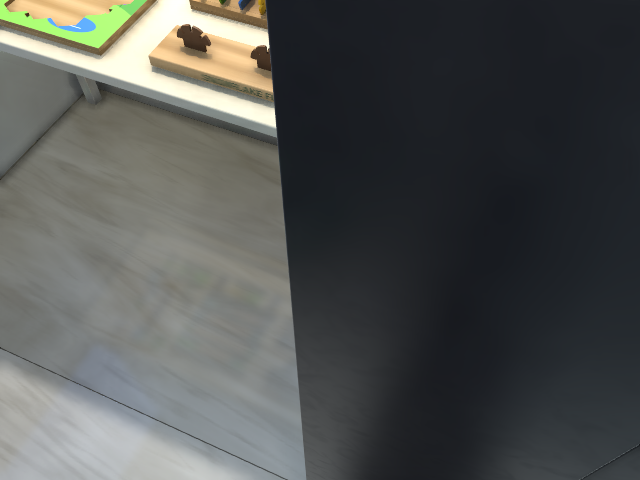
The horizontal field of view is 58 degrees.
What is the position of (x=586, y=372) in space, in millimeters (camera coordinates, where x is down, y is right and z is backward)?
(77, 155, -335)

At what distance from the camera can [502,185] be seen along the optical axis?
24.6 centimetres

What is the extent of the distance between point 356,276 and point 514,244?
110 mm

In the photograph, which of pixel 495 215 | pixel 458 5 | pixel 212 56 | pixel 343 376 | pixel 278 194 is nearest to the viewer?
pixel 458 5

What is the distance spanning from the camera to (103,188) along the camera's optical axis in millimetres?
1731

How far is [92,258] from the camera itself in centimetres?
158.9

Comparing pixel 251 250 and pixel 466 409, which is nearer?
pixel 466 409

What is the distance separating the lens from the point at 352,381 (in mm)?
496

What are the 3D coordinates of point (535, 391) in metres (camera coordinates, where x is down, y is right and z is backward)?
(0.100, 0.142, -0.377)

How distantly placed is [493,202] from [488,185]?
1.1 cm

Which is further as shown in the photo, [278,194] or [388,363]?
[278,194]

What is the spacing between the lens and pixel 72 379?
4.567 feet

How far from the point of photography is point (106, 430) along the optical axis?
1323 millimetres

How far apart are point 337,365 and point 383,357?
6.2cm

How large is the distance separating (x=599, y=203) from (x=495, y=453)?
1.079 feet

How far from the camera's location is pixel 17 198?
1709mm

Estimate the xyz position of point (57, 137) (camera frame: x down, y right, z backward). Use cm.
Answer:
(-33.1, -84.7, -185.1)

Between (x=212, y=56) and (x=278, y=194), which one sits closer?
(x=212, y=56)

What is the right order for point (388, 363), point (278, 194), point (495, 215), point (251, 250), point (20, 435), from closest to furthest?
point (495, 215)
point (388, 363)
point (20, 435)
point (251, 250)
point (278, 194)

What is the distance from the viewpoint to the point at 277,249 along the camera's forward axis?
160.7 cm

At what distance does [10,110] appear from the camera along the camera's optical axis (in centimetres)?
170.1

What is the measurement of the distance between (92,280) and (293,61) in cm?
145.4

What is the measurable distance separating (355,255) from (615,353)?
15.0cm
